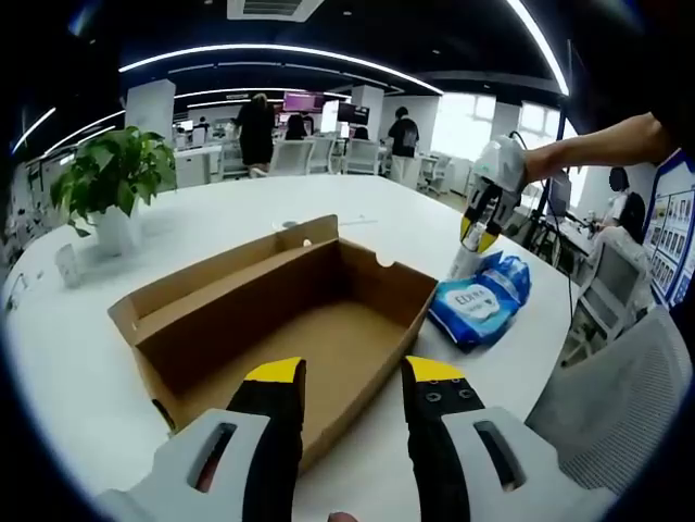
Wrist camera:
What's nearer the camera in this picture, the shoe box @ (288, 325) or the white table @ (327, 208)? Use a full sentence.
Out of the shoe box @ (288, 325) and the white table @ (327, 208), closest to the camera is the shoe box.
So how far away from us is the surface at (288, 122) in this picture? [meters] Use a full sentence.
In this image, the depth of the surface at (288, 122) is roughly 2.47 m.
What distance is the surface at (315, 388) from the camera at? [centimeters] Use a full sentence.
The surface at (315, 388) sits 21 cm from the camera.
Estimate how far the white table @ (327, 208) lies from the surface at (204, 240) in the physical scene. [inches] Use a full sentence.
The estimated distance from the white table @ (327, 208) to the surface at (204, 240) is 15 in.
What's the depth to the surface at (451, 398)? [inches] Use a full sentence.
From the viewpoint of this photo, the surface at (451, 398) is 3 in away.
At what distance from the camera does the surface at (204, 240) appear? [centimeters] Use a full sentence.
The surface at (204, 240) appears at a camera distance of 44 cm.
